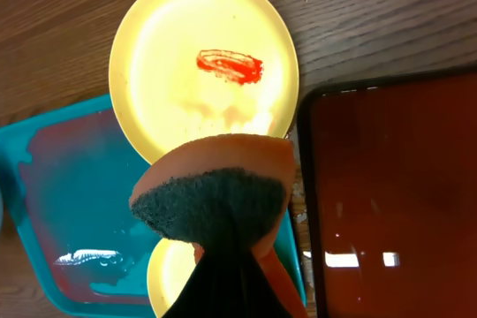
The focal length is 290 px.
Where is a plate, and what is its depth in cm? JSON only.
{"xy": [203, 74], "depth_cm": 27.2}
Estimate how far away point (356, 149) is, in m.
0.259
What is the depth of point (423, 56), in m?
0.227
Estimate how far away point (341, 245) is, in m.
0.287
